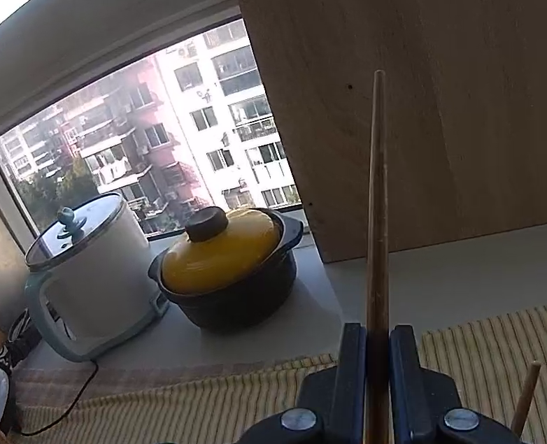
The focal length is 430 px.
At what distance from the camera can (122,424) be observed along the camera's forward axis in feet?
1.322

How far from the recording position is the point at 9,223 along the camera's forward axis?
0.712 m

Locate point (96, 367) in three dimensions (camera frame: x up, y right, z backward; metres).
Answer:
(-0.182, -0.235, -0.499)

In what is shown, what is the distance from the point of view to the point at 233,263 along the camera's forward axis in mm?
444

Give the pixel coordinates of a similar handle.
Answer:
(378, 189)

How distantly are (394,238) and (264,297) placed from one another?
16.7 cm

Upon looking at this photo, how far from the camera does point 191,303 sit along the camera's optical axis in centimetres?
45.0

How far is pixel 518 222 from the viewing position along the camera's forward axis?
0.441 m

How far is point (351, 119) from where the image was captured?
437mm

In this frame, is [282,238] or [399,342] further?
[282,238]

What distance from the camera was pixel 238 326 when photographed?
47.2 centimetres

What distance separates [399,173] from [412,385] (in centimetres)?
39.6

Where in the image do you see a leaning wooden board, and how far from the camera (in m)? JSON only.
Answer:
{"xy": [491, 51], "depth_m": 0.362}

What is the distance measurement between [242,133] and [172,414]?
377 mm

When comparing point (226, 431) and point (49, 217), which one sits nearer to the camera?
point (226, 431)

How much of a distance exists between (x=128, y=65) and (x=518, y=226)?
0.553 metres

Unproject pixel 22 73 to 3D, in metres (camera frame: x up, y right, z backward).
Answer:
(0.212, -0.385, -0.534)

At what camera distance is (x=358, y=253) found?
1.679 feet

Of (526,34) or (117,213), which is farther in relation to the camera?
(117,213)
